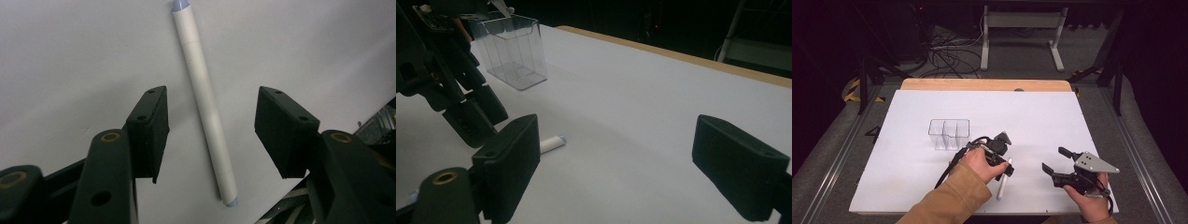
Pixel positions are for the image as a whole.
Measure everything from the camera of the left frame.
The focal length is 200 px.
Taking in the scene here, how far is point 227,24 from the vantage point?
0.486 feet

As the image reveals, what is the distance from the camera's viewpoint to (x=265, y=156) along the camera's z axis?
0.17 m

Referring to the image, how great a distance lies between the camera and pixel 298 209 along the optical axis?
0.580ft

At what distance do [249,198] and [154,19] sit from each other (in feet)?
0.50

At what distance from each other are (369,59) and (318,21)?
0.214ft

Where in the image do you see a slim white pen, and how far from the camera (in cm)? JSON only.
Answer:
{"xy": [205, 101], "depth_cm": 14.2}

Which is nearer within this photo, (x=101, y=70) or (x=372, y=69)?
(x=101, y=70)

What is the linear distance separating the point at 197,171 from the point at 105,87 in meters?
0.09

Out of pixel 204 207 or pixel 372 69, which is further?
pixel 372 69

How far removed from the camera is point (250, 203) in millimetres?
166

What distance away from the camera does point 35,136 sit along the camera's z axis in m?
0.12

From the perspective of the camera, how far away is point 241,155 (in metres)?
0.16

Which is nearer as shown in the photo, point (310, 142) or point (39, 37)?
point (310, 142)

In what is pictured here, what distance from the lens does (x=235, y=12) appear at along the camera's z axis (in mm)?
149

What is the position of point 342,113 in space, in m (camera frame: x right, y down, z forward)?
(0.131, 0.001, 0.183)

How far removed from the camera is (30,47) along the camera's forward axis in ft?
0.39

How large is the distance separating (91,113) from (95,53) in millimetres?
38

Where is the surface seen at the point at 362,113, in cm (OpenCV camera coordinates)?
(15.4, 0.1, 18.9)
